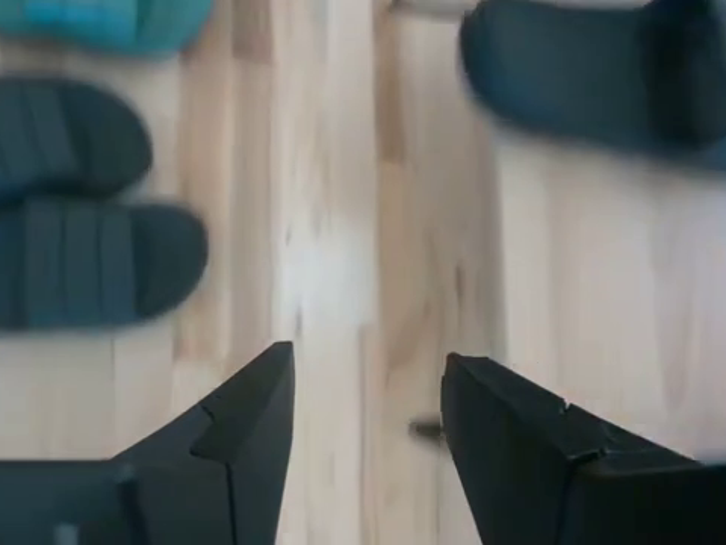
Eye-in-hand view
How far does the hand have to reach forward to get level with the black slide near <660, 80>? 24.1 cm
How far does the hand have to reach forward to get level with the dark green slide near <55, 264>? 20.7 cm
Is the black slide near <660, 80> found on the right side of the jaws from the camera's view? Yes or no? Yes
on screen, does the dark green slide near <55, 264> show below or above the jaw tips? Above
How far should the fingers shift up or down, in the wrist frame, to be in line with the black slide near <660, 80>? Up by 6.3 cm
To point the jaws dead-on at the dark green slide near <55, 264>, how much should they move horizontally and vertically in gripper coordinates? Left by 18.5 cm, down by 5.0 cm
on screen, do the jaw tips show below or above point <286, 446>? Above
